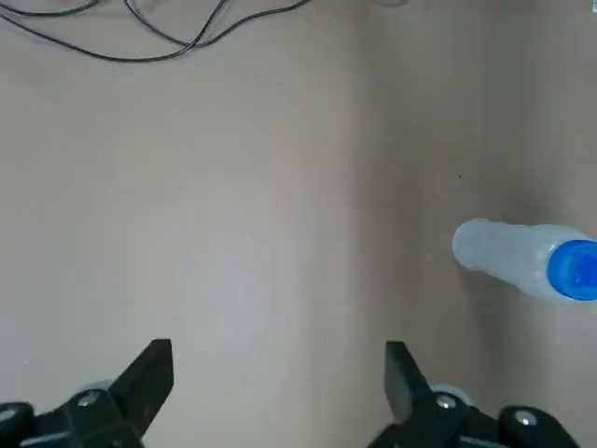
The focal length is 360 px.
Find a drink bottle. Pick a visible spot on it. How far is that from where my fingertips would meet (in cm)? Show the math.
Where the fingertips would meet: pixel (280, 346), depth: about 15.6 cm
Drink bottle: pixel (522, 260), depth: about 42.0 cm
Forward = object depth - fingertip depth = 42.0 - 15.6 = 26.4 cm
Right of the fingertips: about 26.9 cm
Down from the fingertips: about -1.4 cm
Straight-line distance = sqrt(forward^2 + right^2 + down^2) = sqrt(26.4^2 + 26.9^2 + (-1.4)^2) = 37.7 cm
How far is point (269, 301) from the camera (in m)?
0.620
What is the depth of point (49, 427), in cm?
9.4
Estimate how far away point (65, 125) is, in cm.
60.7
